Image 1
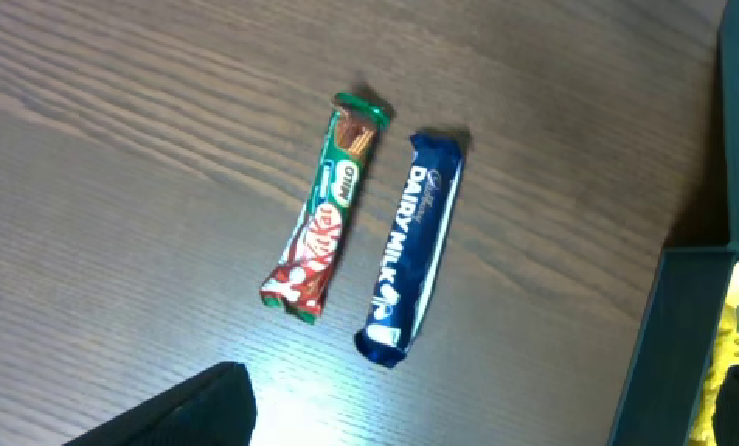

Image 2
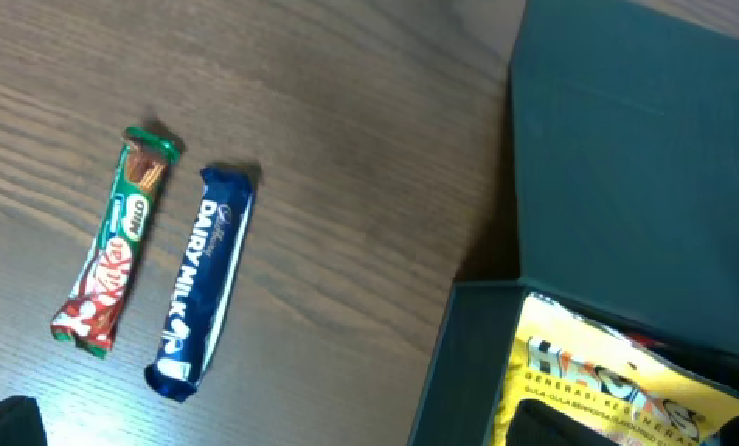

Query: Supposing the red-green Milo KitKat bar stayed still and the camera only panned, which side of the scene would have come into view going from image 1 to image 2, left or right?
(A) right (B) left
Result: (A) right
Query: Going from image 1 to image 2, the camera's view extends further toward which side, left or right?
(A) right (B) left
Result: (A) right
